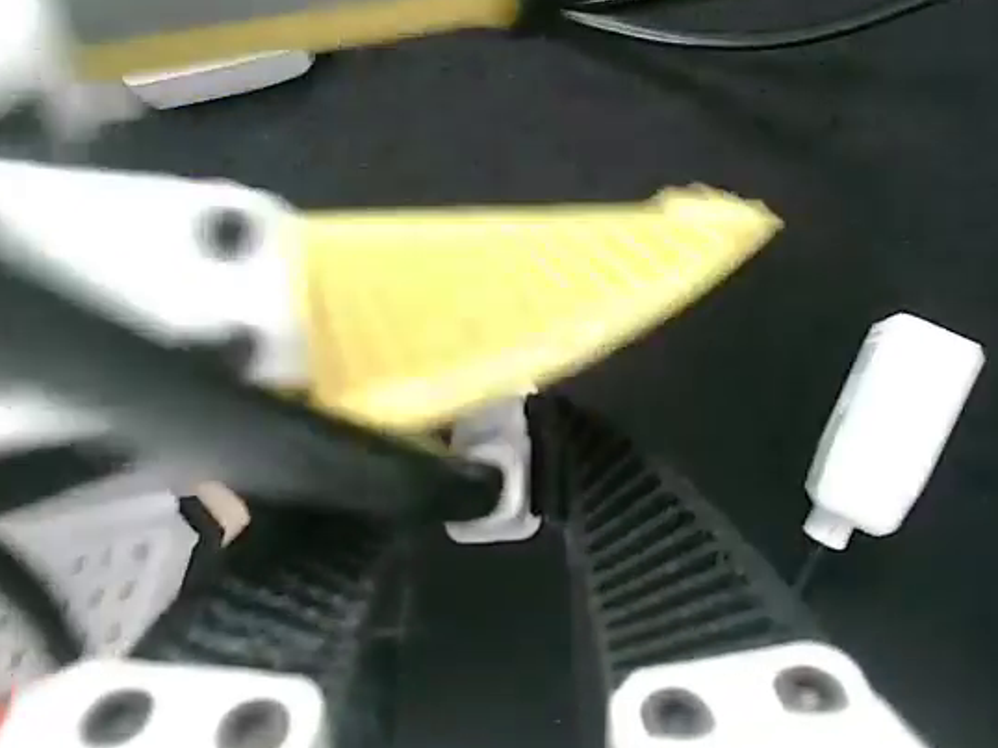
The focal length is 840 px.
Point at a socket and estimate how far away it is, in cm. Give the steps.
Location: (889, 418)
Edges: (833, 550), (936, 324)
Apparent size = sqrt((936 - 833)^2 + (550 - 324)^2) = 248 px
Physical size ≈ 6.0 cm
Depth = focal length * physical size / apparent size = 840 * 6.0 / 248 = 20.3 cm
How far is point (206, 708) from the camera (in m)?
0.073
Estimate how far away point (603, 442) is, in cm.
11.6
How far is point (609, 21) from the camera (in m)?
0.243
